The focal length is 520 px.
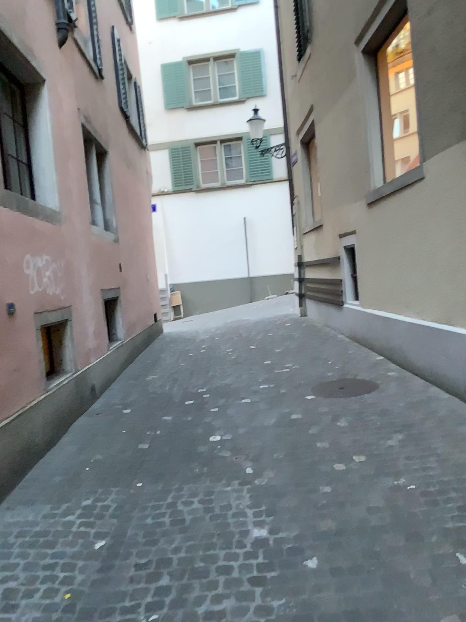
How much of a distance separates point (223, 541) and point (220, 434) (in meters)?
1.64

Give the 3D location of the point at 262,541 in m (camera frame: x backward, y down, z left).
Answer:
(-2.63, 1.21, -0.15)

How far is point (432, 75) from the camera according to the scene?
4.44 m

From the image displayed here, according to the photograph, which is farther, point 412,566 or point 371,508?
point 371,508

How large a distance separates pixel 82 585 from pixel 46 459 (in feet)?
5.53

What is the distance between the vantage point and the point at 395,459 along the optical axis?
342cm

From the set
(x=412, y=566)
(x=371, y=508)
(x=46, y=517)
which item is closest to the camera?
(x=412, y=566)

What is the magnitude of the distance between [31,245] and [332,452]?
282 centimetres

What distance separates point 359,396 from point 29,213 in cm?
333

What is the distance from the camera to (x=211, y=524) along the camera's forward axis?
286 cm

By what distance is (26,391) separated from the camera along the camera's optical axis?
3840mm

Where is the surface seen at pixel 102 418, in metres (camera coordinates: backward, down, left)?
(-4.91, 1.08, 1.24)

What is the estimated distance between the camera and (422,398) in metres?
4.69

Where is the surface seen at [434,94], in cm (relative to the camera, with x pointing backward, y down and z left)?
(-452, -183, -177)

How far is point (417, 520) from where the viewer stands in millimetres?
2656

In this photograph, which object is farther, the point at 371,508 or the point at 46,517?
the point at 46,517

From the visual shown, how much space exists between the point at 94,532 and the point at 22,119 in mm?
3310

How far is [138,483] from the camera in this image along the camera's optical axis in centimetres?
348

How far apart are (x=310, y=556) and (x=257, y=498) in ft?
2.30

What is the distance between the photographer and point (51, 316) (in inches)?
179

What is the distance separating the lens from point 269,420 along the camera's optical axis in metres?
4.51

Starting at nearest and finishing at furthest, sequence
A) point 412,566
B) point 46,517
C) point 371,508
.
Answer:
point 412,566 < point 371,508 < point 46,517
